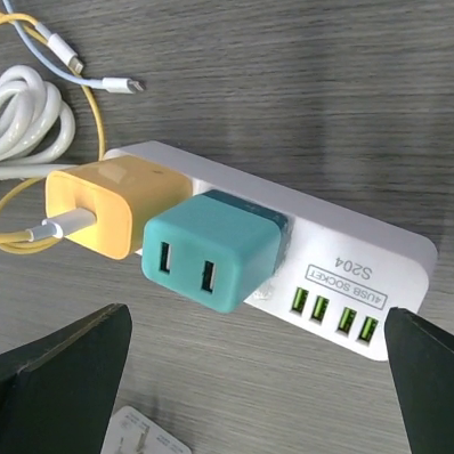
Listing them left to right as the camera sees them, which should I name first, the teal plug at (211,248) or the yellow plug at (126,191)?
the yellow plug
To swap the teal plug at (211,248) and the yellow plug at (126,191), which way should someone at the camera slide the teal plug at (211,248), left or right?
left
